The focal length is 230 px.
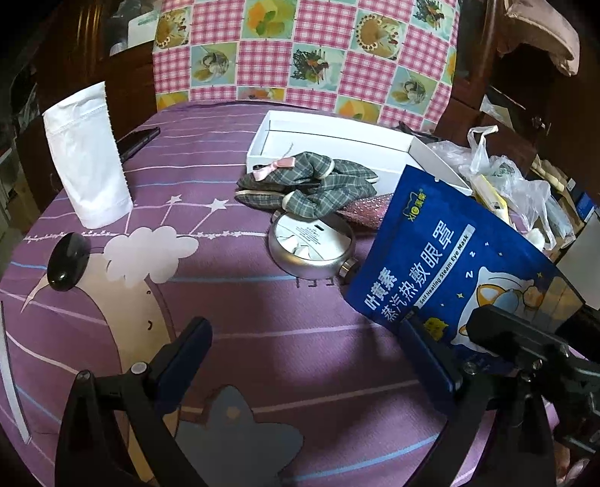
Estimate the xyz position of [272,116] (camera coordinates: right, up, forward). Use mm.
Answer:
(-47, 215, 347)

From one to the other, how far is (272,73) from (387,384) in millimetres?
605

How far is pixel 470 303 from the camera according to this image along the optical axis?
0.311ft

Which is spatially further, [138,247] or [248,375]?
[138,247]

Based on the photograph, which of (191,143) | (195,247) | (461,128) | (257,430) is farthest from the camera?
(461,128)

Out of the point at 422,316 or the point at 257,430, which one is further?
the point at 422,316

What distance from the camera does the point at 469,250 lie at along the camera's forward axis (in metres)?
0.089

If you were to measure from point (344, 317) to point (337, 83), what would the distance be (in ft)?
1.795

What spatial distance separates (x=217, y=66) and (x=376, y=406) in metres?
0.659

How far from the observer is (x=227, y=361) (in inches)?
4.52

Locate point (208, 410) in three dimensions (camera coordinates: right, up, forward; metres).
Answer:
(-0.049, -0.088, 0.092)

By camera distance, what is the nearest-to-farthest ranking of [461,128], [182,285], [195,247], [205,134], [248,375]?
[248,375] < [182,285] < [195,247] < [205,134] < [461,128]

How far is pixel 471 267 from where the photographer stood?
0.090 meters

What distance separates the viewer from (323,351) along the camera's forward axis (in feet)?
0.412

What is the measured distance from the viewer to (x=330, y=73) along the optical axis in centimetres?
44.5

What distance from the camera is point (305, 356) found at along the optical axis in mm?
123

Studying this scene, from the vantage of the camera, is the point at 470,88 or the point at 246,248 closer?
the point at 246,248

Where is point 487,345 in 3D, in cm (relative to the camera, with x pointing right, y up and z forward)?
(8.2, -4.4, 7.0)

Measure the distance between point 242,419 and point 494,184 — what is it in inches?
17.53

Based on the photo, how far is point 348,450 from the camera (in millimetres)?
84

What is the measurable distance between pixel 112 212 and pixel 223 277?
0.486ft

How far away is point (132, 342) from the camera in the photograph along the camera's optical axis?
0.360ft

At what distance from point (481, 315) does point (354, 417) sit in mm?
84
